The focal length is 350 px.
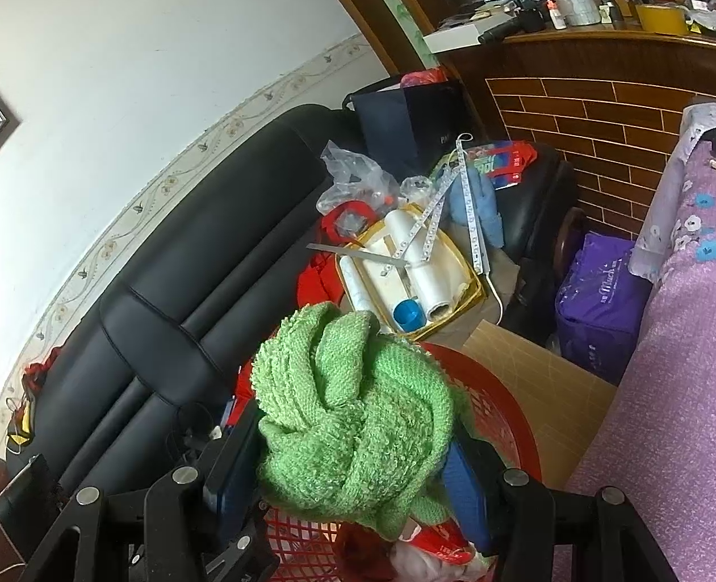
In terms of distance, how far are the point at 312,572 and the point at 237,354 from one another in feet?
2.585

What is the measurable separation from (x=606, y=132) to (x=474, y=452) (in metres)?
0.849

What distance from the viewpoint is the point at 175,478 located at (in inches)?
2.65

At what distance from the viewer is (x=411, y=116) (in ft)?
2.693

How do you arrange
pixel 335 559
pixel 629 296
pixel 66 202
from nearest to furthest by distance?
pixel 335 559
pixel 629 296
pixel 66 202

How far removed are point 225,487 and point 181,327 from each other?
93.7 cm

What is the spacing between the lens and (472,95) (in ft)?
2.904

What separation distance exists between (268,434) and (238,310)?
89.3 centimetres

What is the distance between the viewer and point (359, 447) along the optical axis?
0.289 feet

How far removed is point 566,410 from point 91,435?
1.199m

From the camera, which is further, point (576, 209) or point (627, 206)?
point (576, 209)

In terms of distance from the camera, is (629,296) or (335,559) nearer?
(335,559)

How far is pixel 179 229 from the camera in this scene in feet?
2.946

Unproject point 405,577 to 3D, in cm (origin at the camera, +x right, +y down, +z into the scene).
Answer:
(3.9, 21.9, 19.9)

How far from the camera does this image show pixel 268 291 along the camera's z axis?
0.948m

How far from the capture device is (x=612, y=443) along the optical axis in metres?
0.147

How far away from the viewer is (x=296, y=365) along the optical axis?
0.101m

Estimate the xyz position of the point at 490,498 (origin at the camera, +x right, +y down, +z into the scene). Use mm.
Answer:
(31, 47, 66)

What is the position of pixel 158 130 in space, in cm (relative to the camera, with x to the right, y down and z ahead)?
(-65.5, -55.1, 93.5)

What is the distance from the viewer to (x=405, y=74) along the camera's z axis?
992 millimetres

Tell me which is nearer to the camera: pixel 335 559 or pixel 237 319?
pixel 335 559

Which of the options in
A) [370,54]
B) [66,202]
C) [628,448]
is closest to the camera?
[628,448]

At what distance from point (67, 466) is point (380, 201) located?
1283mm
